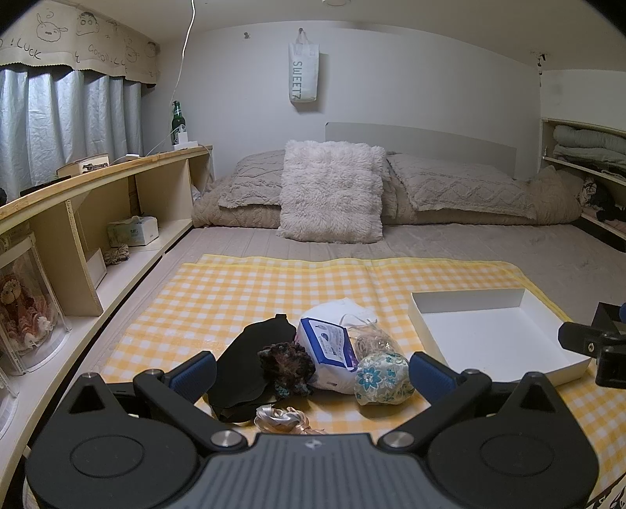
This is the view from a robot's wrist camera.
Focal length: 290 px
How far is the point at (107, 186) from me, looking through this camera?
79.7 cm.
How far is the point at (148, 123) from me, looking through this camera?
115.6 cm.
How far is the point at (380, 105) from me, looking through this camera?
122.1 cm.
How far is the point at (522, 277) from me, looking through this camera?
71.0 cm.
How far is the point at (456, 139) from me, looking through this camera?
129.9 cm.
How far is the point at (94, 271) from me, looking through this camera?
58.7 cm.
